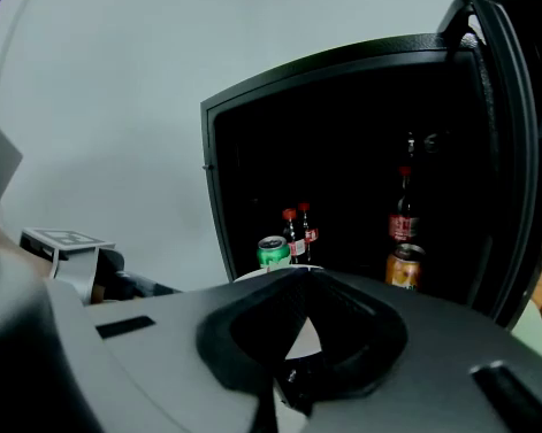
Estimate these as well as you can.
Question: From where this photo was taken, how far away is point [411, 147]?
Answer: 14.6 cm

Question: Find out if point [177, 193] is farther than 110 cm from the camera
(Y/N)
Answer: N

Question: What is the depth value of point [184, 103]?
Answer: 51.5 cm

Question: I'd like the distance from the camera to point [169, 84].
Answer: 46.3 cm

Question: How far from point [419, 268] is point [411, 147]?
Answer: 16.5 cm

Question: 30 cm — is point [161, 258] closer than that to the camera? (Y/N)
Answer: N

